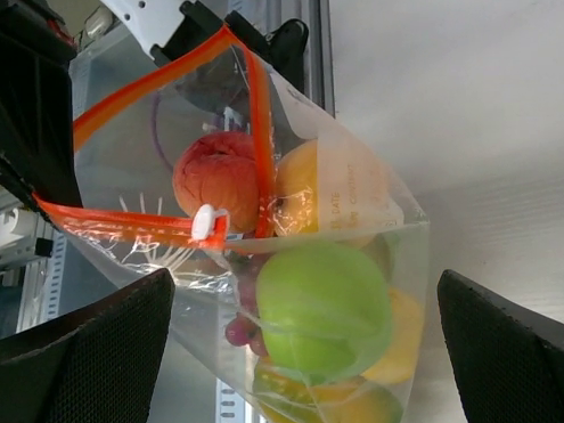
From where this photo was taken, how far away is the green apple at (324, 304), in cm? about 21.9 cm
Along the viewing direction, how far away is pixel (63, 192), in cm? about 21.9 cm
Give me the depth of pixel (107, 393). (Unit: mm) about 104 mm
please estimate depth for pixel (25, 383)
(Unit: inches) about 3.0 in
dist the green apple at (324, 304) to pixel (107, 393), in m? about 0.131 m
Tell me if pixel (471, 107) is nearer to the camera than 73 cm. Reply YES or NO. YES
